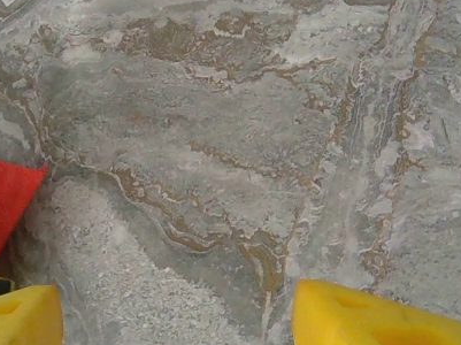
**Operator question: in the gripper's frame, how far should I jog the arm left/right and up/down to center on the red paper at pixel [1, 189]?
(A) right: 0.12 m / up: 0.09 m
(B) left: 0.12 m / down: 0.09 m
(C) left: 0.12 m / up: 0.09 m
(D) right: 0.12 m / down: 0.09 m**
B

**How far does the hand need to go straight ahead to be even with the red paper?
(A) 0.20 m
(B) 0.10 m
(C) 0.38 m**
A

